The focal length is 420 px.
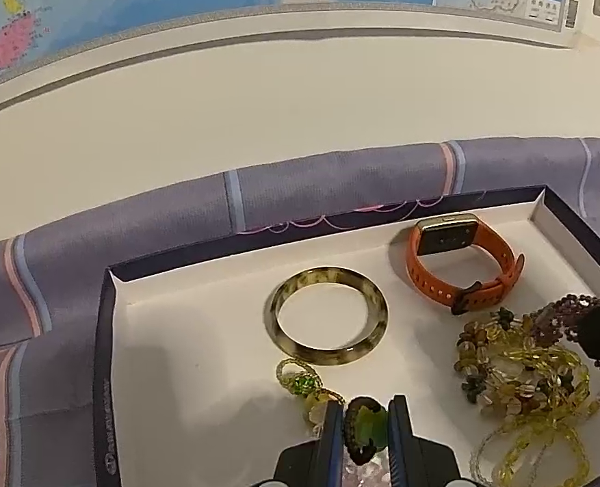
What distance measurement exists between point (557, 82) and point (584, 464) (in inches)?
12.85

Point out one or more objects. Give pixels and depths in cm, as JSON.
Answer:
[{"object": "small green-and-dark bead charm", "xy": [364, 428], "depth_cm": 11.5}]

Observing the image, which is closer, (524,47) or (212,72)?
(212,72)

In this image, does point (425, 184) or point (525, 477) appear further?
point (425, 184)

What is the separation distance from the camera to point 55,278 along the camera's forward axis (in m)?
0.265

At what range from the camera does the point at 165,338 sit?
217mm

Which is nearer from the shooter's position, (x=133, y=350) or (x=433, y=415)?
(x=433, y=415)

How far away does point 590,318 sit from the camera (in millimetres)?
113

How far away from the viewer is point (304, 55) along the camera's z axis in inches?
10.36

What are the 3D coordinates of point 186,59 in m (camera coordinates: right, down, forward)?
(-0.075, -0.119, 0.244)

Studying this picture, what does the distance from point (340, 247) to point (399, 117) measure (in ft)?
0.409

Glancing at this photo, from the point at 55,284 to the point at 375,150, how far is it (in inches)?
10.05

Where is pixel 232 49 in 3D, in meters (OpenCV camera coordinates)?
(-0.046, -0.126, 0.249)

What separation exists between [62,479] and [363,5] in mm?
326

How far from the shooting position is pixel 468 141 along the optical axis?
32.4cm

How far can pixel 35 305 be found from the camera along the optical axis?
26.8cm

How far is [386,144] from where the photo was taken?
1.037 ft

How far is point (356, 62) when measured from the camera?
0.899ft
